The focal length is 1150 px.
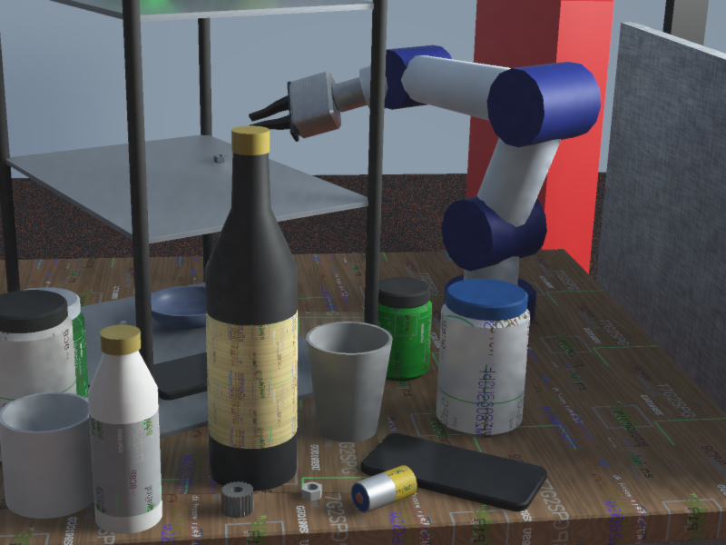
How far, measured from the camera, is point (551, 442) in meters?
1.06

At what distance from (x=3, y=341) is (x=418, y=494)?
1.213ft

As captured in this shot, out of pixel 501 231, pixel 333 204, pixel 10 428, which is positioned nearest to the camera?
pixel 10 428

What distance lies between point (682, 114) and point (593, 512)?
587mm

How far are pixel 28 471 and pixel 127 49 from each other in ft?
1.13

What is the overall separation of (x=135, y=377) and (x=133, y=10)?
292mm

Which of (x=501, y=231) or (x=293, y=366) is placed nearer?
(x=293, y=366)

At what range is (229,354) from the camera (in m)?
0.93

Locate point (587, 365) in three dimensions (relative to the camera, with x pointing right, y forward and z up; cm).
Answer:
(24.2, 123.6, -10.0)

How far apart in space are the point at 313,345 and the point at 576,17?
2013 mm

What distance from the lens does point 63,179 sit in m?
1.17

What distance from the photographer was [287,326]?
3.067ft

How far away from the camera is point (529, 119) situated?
1204mm

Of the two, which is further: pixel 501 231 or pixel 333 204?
pixel 501 231

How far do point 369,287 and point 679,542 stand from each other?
54.7 cm

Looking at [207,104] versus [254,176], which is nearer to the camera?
[254,176]

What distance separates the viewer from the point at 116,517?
896mm

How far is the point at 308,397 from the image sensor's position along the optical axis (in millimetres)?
1142

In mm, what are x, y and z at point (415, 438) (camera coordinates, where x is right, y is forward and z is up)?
(48, 1048, -151)

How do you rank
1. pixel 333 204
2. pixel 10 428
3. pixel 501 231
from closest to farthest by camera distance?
pixel 10 428 → pixel 333 204 → pixel 501 231

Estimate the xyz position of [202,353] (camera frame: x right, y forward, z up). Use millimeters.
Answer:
(-169, 1207, -86)

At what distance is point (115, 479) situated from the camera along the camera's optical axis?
88.5cm

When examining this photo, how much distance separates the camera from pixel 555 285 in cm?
147.8
